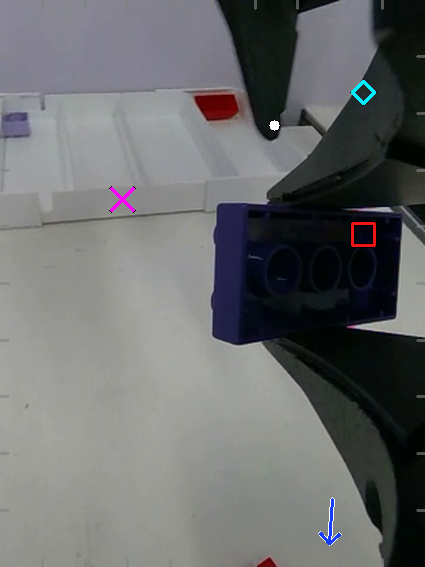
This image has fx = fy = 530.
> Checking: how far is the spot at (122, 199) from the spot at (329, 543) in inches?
14.7 inches or so.
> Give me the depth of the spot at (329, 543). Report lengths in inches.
It's about 13.0 inches away.
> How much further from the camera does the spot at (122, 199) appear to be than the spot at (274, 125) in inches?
I'd say 13.7 inches.
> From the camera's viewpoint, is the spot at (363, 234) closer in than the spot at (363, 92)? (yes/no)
No
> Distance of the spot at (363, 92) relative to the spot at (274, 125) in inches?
It's about 5.3 inches.
